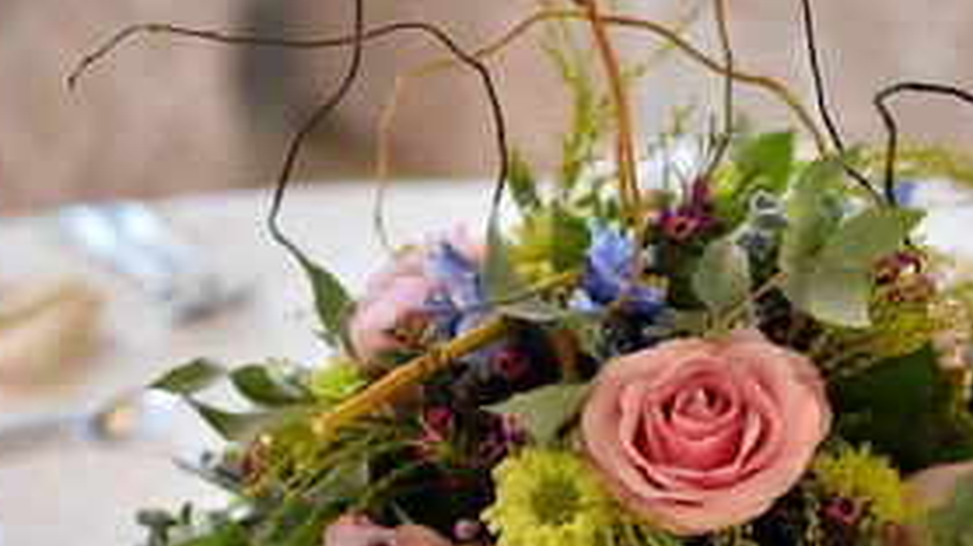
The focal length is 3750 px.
Operator: Give me the depth of the silver fork @ <152, 257>. Reply in plain English.
Robot: Along the camera's viewing axis, the silver fork @ <152, 257> is 6.5 feet out.
Operator: In terms of distance from the camera, does the point at <89, 414> exceed the point at <964, 418>? Yes or no?
Robot: yes
Operator: Checking: how far is the point at <85, 337> from my camera right now? Reply in plain English.
Robot: The picture puts the point at <85, 337> at a depth of 6.1 feet.
Operator: Tell me how far into the scene the point at <78, 358> sits, measured from the camera. Reply in plain English.
Robot: The picture puts the point at <78, 358> at a depth of 6.1 feet.
Operator: What's the straight distance from the point at <85, 337> over to the silver fork @ <152, 257>? Reply in plain English.
Robot: The real-world distance between the point at <85, 337> and the silver fork @ <152, 257> is approximately 0.4 feet.
Operator: Please estimate how far the point at <89, 414> lies from the point at <964, 418>. Reply in plain English.
Robot: A string stretched from the point at <89, 414> to the point at <964, 418> would measure 2.2 feet.
